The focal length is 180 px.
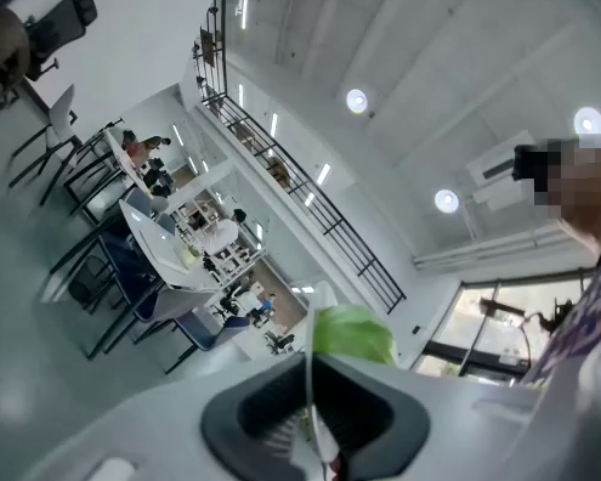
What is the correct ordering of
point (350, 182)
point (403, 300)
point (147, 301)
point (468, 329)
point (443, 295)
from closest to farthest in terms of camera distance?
point (147, 301) < point (468, 329) < point (443, 295) < point (403, 300) < point (350, 182)

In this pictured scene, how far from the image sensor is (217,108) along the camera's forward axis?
5.046 meters

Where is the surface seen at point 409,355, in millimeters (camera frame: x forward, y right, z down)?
(2745, 2093, 2133)

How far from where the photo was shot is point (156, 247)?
0.950m

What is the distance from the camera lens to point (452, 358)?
220.7cm

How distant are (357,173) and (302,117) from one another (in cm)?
243.0

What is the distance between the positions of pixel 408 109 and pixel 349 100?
1479mm

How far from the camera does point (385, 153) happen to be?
16.150 feet

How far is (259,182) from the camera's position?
414.7cm

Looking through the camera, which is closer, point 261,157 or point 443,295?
point 443,295

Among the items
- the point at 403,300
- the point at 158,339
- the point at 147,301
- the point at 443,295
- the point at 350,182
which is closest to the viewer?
the point at 147,301

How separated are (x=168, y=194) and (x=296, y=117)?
4255 millimetres

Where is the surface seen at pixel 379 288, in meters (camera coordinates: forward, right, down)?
(4.368, 2.036, 1.204)

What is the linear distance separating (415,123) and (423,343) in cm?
500.3

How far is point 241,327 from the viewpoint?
1360mm

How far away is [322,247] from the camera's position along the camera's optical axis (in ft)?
12.967

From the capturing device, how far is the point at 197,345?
3.788 feet

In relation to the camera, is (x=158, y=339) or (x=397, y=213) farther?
(x=397, y=213)

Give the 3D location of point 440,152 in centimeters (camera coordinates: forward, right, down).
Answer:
(364.6, 332.7, -223.3)

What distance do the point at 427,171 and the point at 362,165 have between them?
181.0 cm

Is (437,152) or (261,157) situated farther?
(261,157)

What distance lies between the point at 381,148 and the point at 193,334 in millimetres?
5996

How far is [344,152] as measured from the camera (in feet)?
16.774
